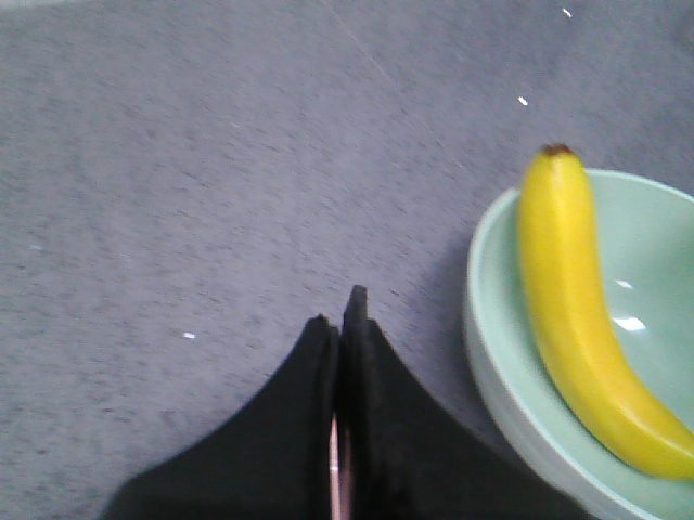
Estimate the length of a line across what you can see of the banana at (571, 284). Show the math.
True size ~ 17.1 cm
Opposite edges: (526, 173), (649, 473)
Apparent size = sqrt((649 - 526)**2 + (473 - 173)**2) = 324 px
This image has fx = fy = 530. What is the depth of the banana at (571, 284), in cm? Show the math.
Depth = focal length * true size / apparent size = 530 * 17.1 / 324 = 28.0 cm
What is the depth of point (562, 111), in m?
0.508
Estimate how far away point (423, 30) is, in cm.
55.5
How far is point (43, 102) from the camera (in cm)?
42.0
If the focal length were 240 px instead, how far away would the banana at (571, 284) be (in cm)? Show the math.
Depth = focal length * true size / apparent size = 240 * 17.1 / 324 = 12.7 cm
